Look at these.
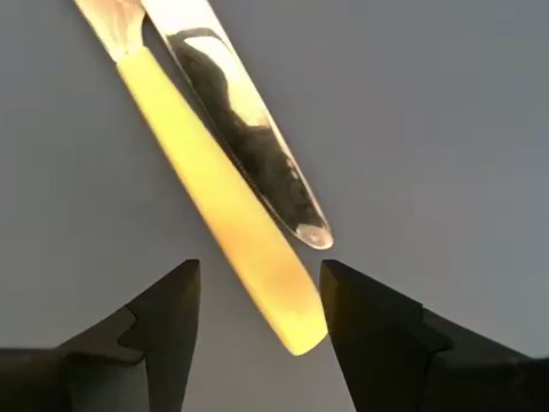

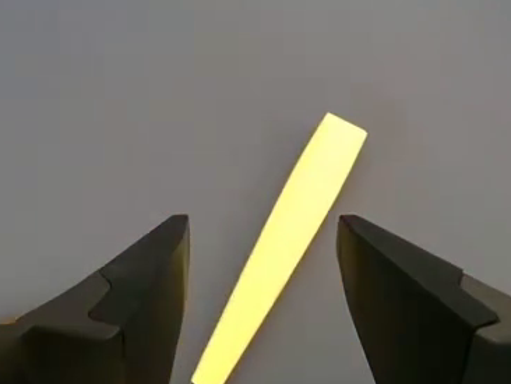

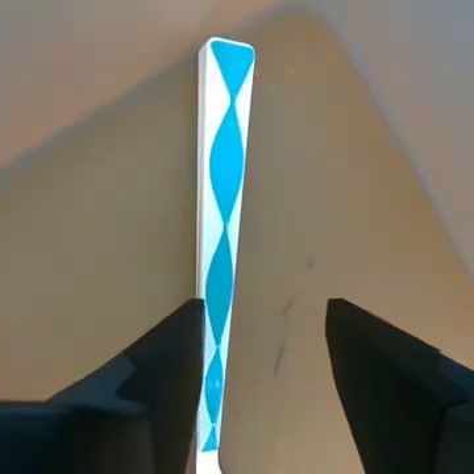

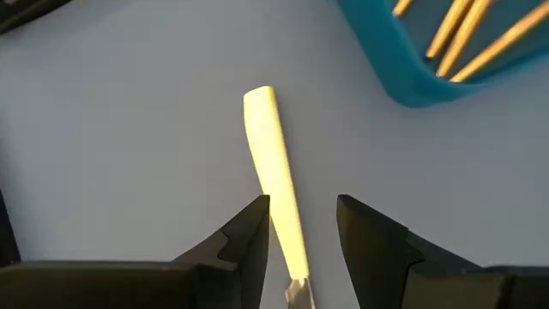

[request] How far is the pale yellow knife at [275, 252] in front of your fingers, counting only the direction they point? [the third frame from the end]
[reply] 5 centimeters
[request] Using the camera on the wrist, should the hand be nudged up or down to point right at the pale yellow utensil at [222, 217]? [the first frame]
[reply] up
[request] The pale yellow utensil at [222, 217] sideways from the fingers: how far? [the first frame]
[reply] left: 1 centimeter
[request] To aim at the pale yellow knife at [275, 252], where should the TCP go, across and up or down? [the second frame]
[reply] right: 1 centimeter, down: 4 centimeters
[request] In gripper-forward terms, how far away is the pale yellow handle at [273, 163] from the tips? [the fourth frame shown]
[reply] 8 centimeters
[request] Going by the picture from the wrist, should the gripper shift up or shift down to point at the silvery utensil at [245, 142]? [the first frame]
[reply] up
